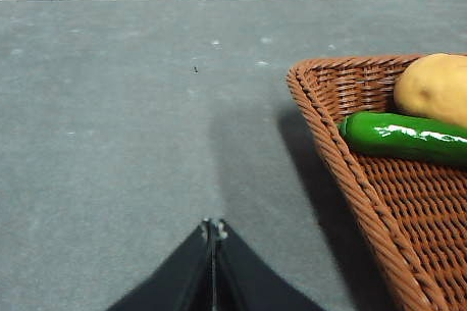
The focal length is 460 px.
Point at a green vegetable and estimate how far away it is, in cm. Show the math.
Location: (374, 135)
Endpoints: (434, 162), (443, 122)
Apparent span = sqrt((443 - 434)^2 + (162 - 122)^2) = 41 px
Real span: about 2.8 cm
Depth = focal length * real span / apparent span = 460 * 2.8 / 41 = 31.4 cm
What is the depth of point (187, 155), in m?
0.368
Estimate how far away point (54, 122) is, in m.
0.407
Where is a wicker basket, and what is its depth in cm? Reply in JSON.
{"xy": [447, 231], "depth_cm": 27.8}
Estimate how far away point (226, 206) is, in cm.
31.7
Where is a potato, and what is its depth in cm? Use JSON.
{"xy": [458, 90], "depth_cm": 32.3}
